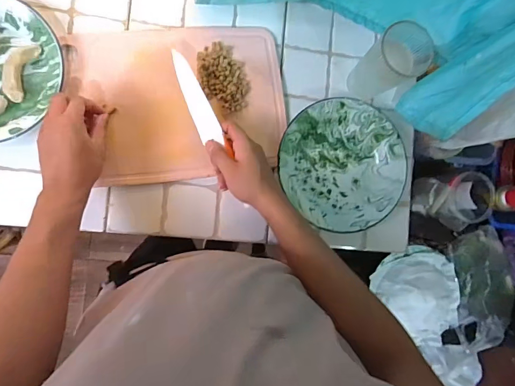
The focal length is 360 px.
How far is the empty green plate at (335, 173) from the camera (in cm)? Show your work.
Edges: (342, 97), (342, 233)
Actual span ≈ 22.5 cm
Span in pixels = 233 − 97 = 136 px
Distance from the camera = focal length × actual span ÷ span in pixels = 360 × 22.5 ÷ 136 = 59.6 cm
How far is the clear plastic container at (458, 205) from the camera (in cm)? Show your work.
Edges: (411, 200), (493, 200)
Actual span ≈ 17.3 cm
Span in pixels = 493 − 411 = 82 px
Distance from the camera = focal length × actual span ÷ span in pixels = 360 × 17.3 ÷ 82 = 76.0 cm
